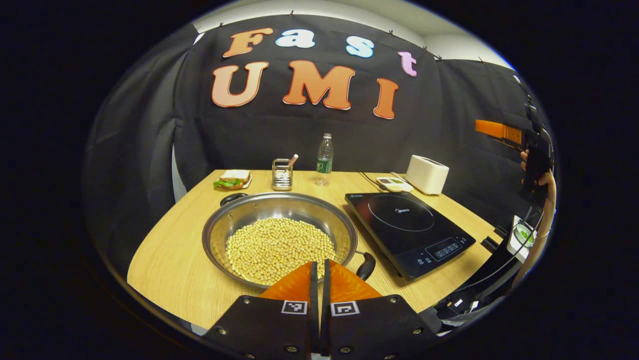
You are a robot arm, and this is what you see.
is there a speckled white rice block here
no
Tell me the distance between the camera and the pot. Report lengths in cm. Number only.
30.6
